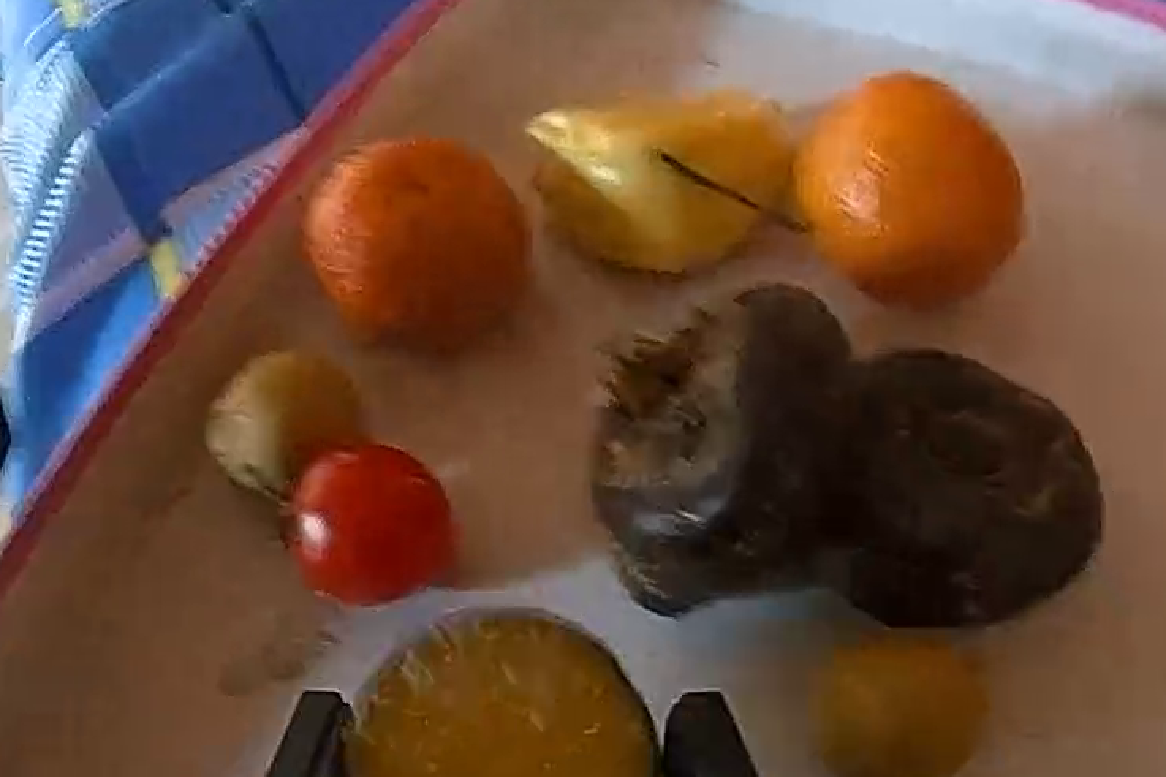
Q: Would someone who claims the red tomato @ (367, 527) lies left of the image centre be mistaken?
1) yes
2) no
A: 2
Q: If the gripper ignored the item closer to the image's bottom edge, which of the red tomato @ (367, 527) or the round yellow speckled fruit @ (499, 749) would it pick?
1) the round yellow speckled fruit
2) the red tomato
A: 2
